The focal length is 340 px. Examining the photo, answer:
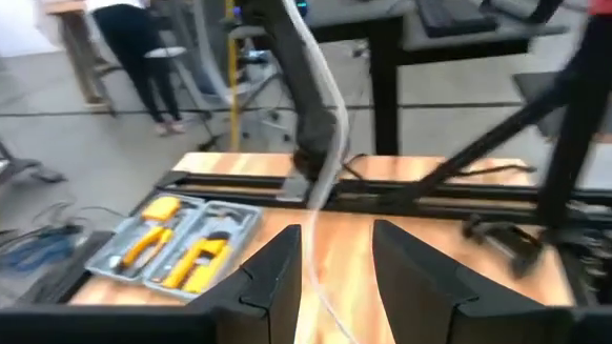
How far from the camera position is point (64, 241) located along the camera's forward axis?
184.9cm

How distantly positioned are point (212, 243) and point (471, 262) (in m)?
0.404

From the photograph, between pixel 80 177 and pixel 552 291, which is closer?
pixel 552 291

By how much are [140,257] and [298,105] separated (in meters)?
0.373

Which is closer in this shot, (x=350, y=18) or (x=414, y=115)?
(x=350, y=18)

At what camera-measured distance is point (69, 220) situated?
202.3 cm

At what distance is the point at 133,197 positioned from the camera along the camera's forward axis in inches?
83.65

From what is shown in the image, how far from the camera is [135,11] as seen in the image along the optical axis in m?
2.129

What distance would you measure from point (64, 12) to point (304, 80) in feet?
10.535

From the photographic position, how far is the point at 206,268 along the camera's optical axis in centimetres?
52.8

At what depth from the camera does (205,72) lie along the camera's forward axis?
2.094m

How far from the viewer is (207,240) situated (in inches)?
22.90

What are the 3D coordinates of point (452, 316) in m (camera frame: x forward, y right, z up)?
(0.060, 0.026, -0.026)

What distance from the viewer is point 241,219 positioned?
62.0 cm

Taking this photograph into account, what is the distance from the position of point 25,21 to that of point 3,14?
20.2 cm

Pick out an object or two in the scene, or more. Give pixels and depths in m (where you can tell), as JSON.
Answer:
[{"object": "cord", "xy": [318, 295]}, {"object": "grey case", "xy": [170, 247], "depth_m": 0.577}]

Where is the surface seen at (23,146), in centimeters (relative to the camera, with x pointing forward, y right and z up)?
(301.4, -253.1, 22.6)

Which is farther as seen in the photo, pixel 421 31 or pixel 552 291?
pixel 421 31
